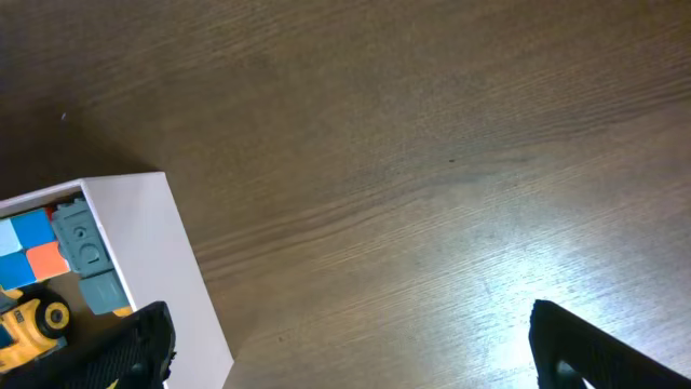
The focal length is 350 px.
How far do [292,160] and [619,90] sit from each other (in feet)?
0.989

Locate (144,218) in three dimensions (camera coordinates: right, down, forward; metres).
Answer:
(-0.141, 0.018, 0.248)

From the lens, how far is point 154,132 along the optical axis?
0.298 metres

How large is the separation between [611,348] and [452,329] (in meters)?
0.284

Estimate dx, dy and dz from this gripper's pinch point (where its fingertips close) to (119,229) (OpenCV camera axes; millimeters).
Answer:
(-139, -12, 122)

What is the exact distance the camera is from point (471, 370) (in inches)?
13.13

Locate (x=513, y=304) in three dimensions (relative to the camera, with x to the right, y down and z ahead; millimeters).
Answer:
(161, 105, 329)

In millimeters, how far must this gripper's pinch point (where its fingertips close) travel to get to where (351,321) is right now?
243

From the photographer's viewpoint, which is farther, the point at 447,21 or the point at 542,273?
the point at 542,273

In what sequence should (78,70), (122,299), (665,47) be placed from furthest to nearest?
(665,47)
(78,70)
(122,299)

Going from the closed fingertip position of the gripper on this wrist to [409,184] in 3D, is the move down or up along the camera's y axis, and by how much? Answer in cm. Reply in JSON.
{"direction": "up", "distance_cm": 4.3}

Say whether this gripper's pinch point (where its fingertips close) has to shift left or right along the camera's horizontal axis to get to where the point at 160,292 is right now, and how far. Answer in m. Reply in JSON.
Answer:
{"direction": "left", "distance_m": 0.124}

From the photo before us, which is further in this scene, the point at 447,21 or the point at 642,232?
the point at 642,232

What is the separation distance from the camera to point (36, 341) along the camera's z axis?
272 mm

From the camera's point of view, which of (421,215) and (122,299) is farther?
(421,215)

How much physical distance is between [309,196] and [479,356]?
22.3 cm

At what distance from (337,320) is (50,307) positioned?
0.241 metres

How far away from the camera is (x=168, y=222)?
284mm

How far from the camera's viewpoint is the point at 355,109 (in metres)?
0.304

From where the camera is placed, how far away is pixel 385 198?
31.3 centimetres

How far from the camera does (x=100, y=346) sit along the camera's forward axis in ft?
0.227

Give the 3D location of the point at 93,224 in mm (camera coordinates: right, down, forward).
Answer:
(-167, 21, 233)

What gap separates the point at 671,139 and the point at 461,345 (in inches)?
10.70

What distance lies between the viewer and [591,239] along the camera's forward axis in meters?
0.327

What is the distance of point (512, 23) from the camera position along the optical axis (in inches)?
11.96

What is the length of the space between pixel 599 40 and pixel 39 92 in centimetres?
48.6

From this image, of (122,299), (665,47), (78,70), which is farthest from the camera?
(665,47)
